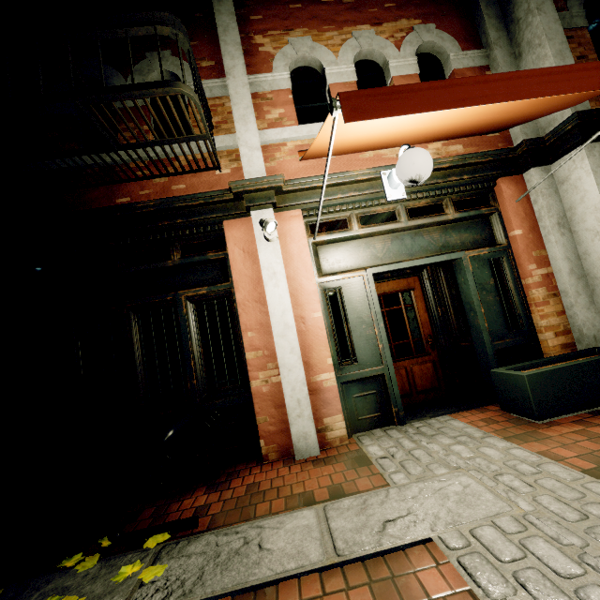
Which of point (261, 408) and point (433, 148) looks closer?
point (261, 408)

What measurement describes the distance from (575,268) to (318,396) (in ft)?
12.7

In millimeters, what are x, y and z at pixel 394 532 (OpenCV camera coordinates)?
(613, 1509, 1951)

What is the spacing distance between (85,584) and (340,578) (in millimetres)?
1747

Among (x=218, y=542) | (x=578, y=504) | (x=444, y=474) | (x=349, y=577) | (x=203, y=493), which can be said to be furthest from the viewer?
(x=203, y=493)

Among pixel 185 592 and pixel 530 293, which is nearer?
pixel 185 592

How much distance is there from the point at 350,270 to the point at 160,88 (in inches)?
113

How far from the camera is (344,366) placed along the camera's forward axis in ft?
13.2

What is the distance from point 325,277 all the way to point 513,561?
10.3 ft

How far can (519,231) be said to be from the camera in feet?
14.0

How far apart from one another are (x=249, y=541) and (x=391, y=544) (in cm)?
99

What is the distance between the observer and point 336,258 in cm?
424

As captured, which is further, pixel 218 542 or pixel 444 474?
pixel 444 474

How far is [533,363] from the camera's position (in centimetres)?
364

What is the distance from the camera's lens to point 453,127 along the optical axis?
349 centimetres

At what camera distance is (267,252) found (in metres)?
3.81

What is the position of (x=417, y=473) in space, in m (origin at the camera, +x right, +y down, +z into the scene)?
(1.02, 1.51, 2.61)

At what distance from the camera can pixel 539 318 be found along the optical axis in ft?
13.5

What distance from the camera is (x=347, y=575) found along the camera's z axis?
5.64 ft

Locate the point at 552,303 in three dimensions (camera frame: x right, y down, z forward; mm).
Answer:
(3490, 45, 4145)

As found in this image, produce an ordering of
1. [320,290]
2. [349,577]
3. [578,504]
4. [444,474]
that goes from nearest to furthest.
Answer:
[349,577]
[578,504]
[444,474]
[320,290]

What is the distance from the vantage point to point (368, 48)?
4520mm

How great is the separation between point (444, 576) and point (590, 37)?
6.77m
